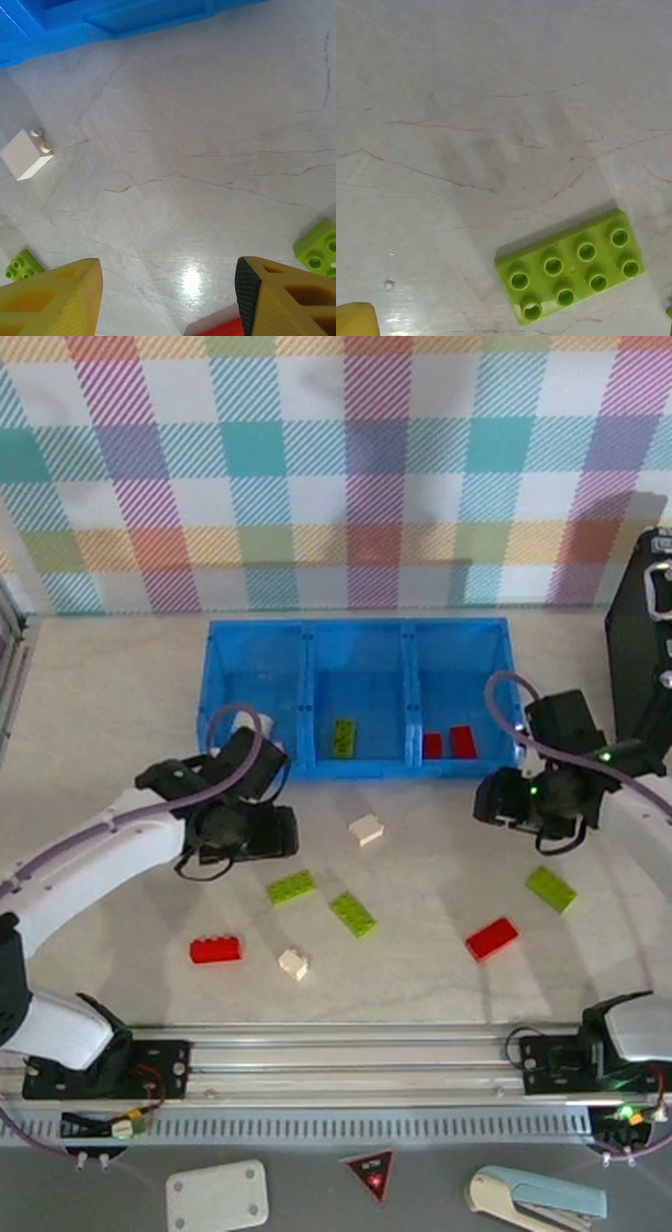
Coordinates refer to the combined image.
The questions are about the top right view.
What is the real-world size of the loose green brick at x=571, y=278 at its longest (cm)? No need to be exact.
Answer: 6 centimeters
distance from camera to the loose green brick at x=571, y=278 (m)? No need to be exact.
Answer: 0.19 meters
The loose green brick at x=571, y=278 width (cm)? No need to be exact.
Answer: 3 centimeters
